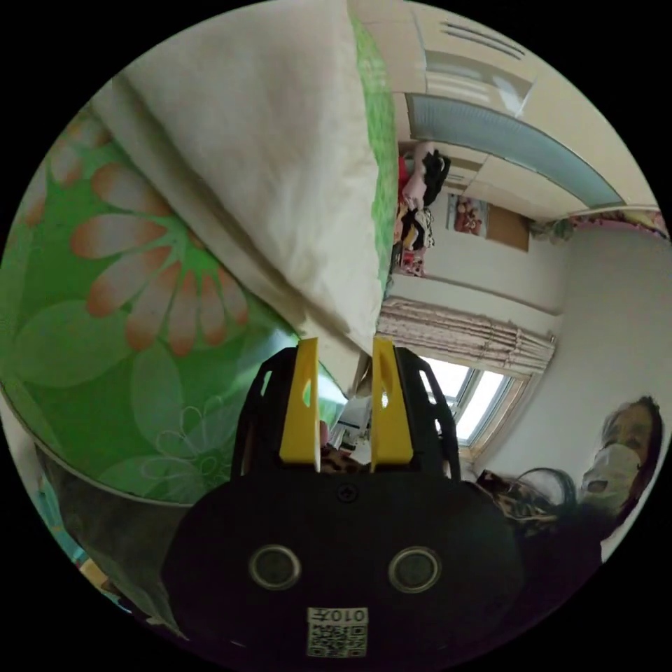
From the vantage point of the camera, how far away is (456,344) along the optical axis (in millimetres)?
2401

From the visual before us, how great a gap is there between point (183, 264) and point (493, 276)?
3.153 meters

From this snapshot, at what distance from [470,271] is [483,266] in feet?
0.718

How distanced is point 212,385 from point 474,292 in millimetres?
2923

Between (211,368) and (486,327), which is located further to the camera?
(486,327)

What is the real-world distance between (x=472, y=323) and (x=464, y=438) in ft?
9.524

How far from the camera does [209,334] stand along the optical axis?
0.120 metres

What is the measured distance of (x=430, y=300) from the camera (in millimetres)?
2441

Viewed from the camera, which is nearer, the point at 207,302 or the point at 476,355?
the point at 207,302

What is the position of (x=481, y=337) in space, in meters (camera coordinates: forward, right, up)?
(2.153, 1.851, 0.073)

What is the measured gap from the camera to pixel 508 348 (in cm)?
209.4

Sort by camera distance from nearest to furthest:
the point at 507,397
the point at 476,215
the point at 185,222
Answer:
the point at 185,222
the point at 476,215
the point at 507,397

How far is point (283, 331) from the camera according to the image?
21.5 cm

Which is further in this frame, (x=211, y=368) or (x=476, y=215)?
(x=476, y=215)

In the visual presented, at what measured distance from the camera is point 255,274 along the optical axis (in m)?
0.141

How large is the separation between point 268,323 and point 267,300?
0.025 m

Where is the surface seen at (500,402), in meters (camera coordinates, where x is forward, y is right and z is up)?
(2.792, 2.998, -1.094)

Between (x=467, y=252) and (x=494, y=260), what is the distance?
1.364ft

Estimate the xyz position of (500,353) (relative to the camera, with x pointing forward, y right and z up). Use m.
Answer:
(2.190, 2.255, -0.136)

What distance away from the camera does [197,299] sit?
0.103 m

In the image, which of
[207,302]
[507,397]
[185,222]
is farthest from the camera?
[507,397]

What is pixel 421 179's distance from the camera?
39.67 inches

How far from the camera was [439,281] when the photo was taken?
235.0cm
